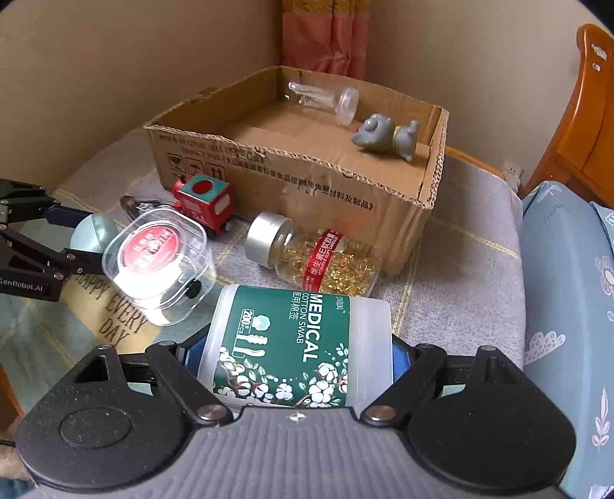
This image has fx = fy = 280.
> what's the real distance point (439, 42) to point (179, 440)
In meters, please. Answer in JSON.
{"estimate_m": 1.07}
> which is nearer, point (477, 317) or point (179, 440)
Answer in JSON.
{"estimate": "point (179, 440)"}
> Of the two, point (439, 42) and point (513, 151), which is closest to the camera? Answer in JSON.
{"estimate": "point (439, 42)"}
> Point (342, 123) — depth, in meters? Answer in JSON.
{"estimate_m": 0.34}
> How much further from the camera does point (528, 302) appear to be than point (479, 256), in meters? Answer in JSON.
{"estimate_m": 0.29}
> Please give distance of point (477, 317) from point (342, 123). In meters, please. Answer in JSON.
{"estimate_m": 0.28}
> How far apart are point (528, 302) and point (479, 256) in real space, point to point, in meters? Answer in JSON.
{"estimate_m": 0.49}
